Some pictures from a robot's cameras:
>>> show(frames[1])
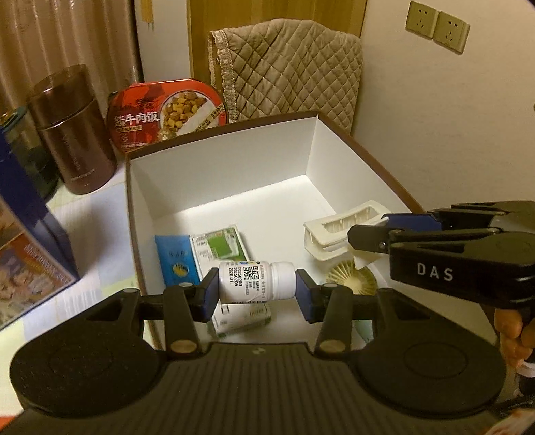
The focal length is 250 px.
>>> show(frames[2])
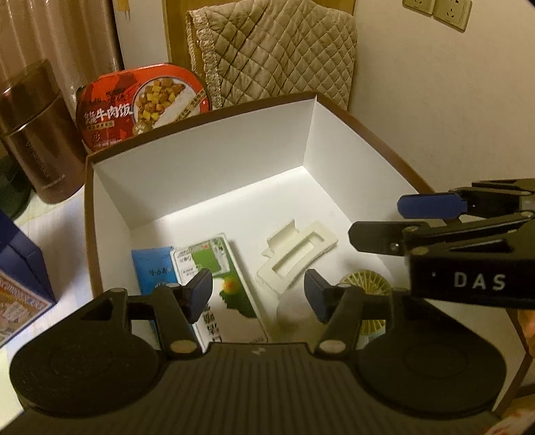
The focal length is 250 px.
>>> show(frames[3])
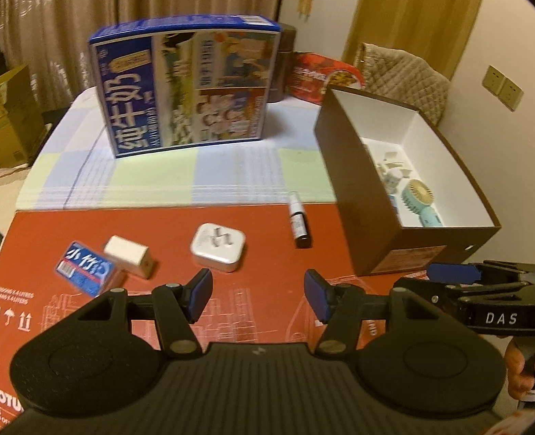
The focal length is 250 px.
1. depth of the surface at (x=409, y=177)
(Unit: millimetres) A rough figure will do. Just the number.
488
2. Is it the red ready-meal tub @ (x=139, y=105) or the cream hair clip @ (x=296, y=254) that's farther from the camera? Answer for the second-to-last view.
red ready-meal tub
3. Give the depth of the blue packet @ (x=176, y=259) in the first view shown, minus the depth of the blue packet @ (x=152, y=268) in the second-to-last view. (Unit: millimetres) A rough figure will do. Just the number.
44
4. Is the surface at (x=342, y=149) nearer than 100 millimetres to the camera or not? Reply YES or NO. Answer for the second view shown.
NO
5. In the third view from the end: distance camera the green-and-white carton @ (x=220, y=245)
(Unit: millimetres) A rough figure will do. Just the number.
272
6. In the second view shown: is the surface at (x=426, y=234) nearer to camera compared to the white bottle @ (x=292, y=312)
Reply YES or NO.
YES
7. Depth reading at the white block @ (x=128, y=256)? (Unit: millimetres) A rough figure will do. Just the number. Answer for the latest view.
254
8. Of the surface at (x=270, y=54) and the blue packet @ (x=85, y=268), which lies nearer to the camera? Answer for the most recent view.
blue packet @ (x=85, y=268)
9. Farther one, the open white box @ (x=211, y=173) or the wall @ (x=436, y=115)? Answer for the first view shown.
wall
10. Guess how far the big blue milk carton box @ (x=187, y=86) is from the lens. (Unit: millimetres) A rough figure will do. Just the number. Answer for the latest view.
335
